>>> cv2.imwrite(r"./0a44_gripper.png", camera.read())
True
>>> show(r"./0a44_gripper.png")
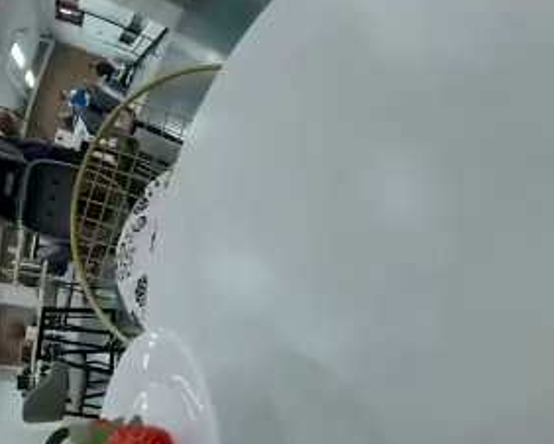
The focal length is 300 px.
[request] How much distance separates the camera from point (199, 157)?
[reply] Around 26.5 cm
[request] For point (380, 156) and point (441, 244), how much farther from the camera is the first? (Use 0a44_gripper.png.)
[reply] Around 3.1 cm
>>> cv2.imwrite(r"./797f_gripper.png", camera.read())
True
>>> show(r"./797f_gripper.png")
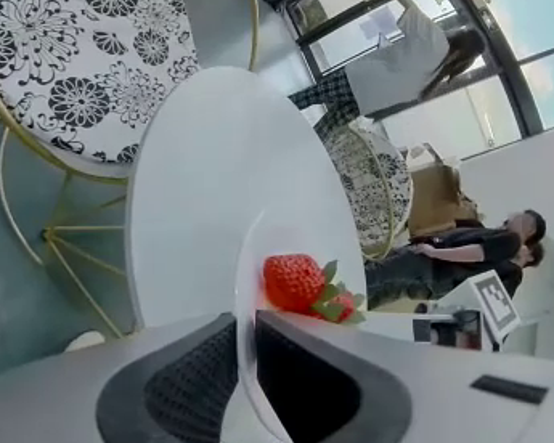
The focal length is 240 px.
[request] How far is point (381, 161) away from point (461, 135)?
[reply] Around 304.9 cm
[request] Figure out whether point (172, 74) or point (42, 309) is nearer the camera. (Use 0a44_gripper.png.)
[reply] Point (172, 74)
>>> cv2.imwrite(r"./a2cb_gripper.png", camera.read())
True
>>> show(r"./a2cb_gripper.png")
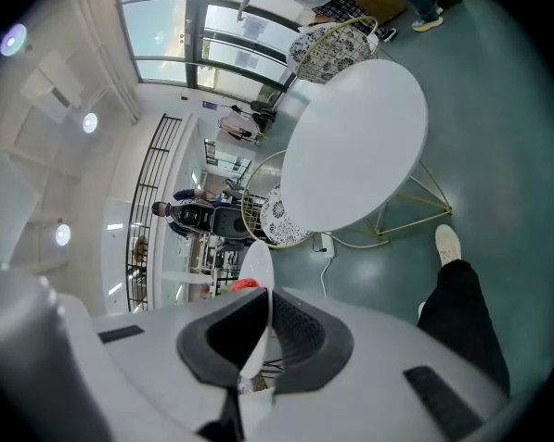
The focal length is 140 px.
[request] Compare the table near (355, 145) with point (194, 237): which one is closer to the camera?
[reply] The table near (355, 145)
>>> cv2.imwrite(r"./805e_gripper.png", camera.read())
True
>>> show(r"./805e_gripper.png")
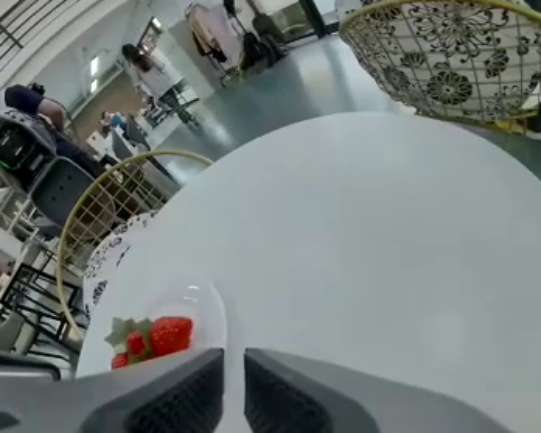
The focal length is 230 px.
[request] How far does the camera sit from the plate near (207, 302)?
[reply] Around 18.3 cm
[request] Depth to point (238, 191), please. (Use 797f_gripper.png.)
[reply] Around 21.7 cm
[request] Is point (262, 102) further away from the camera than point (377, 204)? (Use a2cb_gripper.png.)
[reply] Yes
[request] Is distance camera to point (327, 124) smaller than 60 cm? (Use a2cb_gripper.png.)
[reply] Yes
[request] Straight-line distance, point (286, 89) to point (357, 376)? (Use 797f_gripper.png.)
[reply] Around 289.5 cm
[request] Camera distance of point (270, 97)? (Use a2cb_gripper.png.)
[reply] Around 319.6 cm
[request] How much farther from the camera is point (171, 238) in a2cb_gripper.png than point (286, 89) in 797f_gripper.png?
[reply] 124.2 cm
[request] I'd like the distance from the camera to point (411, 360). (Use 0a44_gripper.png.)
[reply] Around 8.7 cm
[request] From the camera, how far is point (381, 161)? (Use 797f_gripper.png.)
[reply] Around 69.9 cm
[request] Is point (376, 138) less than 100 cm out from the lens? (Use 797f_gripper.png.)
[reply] Yes
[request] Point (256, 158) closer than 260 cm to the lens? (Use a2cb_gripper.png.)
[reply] No
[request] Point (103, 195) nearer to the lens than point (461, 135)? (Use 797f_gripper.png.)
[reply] Yes
